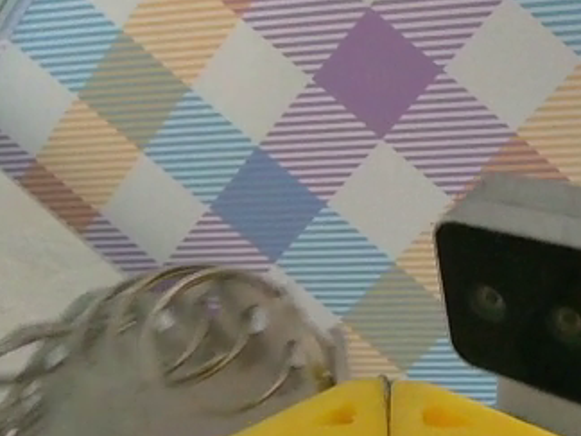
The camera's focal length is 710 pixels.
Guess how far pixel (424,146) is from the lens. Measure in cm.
It's 65.0 cm away.
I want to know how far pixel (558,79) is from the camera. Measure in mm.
Somewhere near 593 mm.
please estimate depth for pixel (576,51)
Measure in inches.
Roughly 22.8 in.
